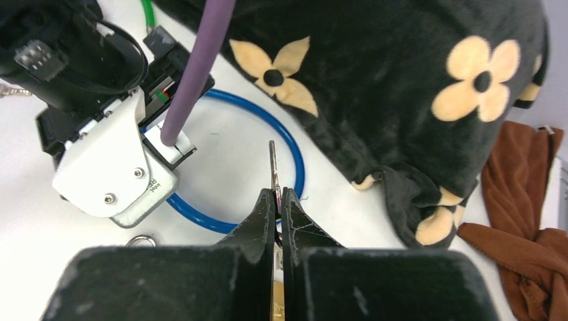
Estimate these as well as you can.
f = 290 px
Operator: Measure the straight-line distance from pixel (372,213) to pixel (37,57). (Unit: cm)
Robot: I get 35.3 cm.
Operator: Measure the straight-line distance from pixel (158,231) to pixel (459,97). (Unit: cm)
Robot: I get 35.3 cm.
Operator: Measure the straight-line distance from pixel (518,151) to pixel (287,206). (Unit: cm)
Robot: I get 52.7 cm.
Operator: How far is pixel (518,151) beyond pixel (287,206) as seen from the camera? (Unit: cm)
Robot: Something like 35.8 cm.
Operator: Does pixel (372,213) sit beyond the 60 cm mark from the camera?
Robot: No
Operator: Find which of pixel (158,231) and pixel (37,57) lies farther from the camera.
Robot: It would be pixel (158,231).
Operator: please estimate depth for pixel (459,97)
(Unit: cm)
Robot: 31.7 cm, roughly.
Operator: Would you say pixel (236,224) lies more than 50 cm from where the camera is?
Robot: No
